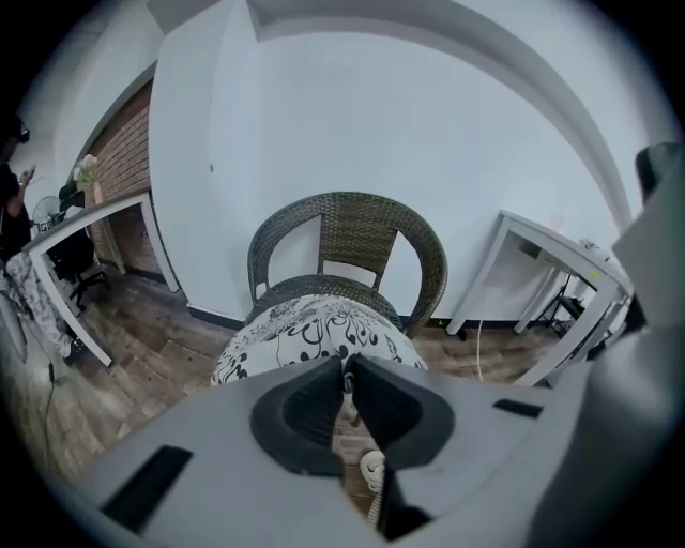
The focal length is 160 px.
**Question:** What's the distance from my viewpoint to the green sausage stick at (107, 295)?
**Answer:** No green sausage stick in view, so I can't say.

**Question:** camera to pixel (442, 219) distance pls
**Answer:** 59.5 centimetres.

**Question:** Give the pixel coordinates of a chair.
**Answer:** (353, 230)

